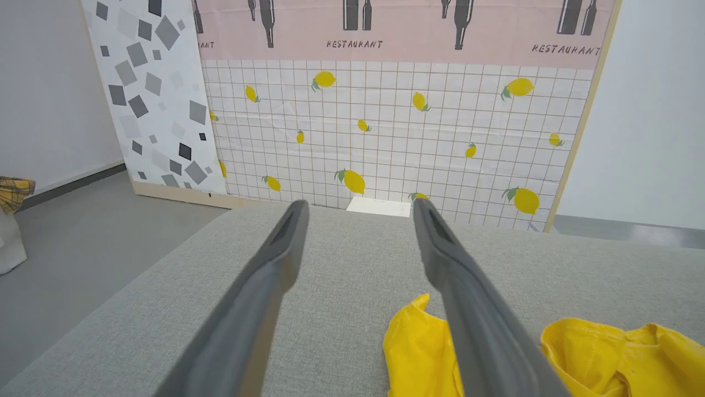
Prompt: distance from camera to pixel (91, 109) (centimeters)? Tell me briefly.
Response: Looking through the camera, pixel (91, 109) is about 138.2 centimeters away.

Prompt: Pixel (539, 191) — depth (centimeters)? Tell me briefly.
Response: Relative to the camera, pixel (539, 191) sits at a depth of 85.0 centimeters.

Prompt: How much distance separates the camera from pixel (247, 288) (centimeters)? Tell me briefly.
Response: The distance between the lens and pixel (247, 288) is 6.8 centimeters.

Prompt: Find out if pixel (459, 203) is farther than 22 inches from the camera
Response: yep

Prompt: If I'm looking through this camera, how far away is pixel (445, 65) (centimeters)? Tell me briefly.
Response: Pixel (445, 65) appears at a camera distance of 77.9 centimeters.

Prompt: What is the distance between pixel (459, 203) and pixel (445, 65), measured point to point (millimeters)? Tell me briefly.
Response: The actual distance between pixel (459, 203) and pixel (445, 65) is close to 449 millimeters.

